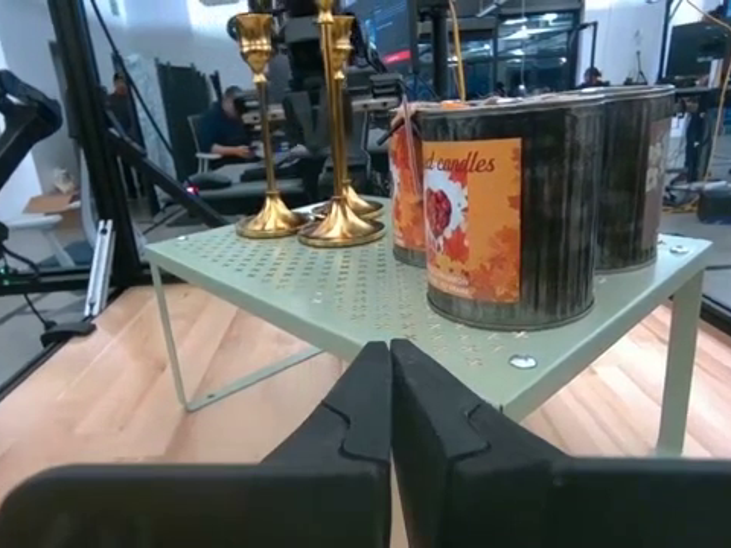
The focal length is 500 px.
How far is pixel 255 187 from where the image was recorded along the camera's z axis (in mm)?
1245

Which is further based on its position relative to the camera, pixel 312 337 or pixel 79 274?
pixel 79 274

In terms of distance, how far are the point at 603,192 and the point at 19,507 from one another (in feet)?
0.805

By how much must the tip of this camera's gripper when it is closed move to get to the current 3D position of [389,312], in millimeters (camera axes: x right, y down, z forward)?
(5, -1, 128)

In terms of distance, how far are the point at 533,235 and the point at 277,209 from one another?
0.261 m

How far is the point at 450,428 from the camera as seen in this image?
6.8 centimetres

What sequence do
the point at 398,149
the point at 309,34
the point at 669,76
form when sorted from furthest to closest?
1. the point at 669,76
2. the point at 309,34
3. the point at 398,149

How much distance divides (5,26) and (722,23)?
14.321 feet

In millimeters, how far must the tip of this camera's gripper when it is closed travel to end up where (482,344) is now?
87

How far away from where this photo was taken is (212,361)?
0.516 metres

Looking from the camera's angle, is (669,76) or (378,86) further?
(669,76)

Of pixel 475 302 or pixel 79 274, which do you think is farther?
pixel 79 274

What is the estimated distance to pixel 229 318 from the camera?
0.622 metres

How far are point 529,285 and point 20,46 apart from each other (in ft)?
12.447

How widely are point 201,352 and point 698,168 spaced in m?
3.775

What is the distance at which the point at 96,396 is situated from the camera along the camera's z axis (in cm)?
46.4

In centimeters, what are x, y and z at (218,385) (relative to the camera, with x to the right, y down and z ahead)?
(-14.3, 10.8, 47.2)

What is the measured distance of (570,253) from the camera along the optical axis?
0.604 ft

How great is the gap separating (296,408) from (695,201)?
3.699 m

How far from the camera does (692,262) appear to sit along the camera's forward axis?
0.258 m

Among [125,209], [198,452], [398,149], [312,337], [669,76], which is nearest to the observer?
[312,337]

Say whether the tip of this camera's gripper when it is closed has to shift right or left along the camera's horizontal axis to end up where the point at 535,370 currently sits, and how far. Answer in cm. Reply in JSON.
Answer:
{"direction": "right", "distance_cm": 5.1}

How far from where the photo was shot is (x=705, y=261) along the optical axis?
277mm

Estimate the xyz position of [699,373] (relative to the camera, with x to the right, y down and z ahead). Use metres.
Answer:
(0.294, 0.088, 0.444)

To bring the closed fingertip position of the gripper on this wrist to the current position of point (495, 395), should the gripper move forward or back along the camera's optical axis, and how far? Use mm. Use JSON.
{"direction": "forward", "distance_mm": 48}

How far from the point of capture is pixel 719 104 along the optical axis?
10.229 ft

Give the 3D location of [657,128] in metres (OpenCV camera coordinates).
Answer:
(0.134, -0.067, 0.232)
